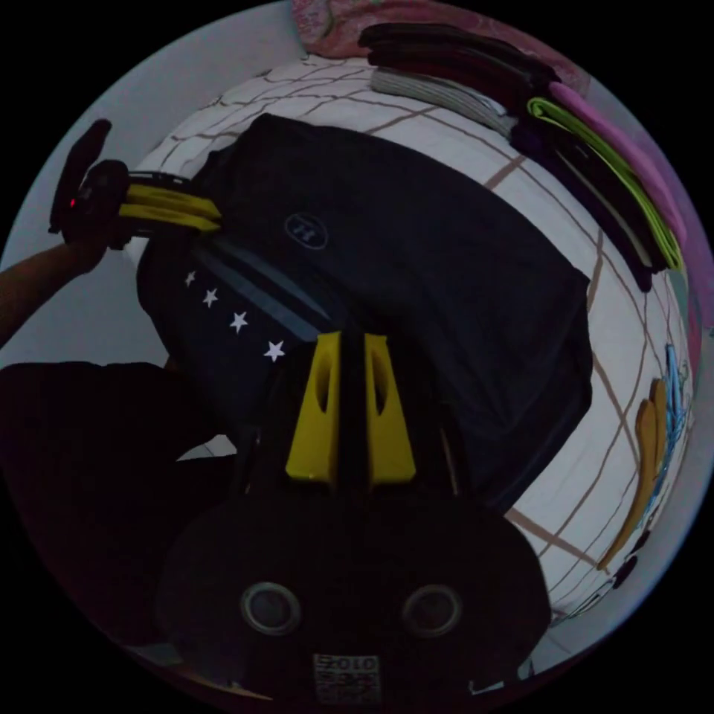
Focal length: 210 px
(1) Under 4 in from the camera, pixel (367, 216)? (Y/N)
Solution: N
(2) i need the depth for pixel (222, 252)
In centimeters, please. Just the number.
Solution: 25.3
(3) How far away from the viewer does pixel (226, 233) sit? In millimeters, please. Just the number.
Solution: 253
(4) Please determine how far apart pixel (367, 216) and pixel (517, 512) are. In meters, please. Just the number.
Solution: 0.480
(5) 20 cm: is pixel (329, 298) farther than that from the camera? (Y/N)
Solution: Y
